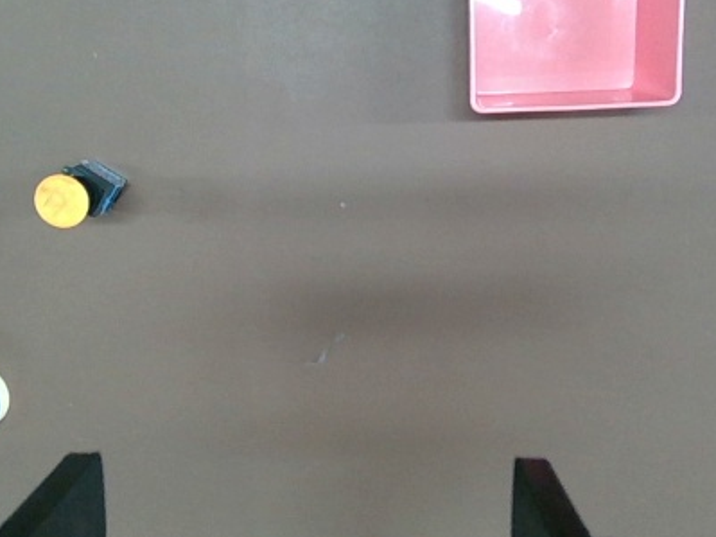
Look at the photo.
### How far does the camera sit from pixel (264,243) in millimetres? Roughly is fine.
Around 578 millimetres

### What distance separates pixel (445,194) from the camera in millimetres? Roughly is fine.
Around 561 millimetres

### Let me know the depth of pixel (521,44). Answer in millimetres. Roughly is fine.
Around 524 millimetres

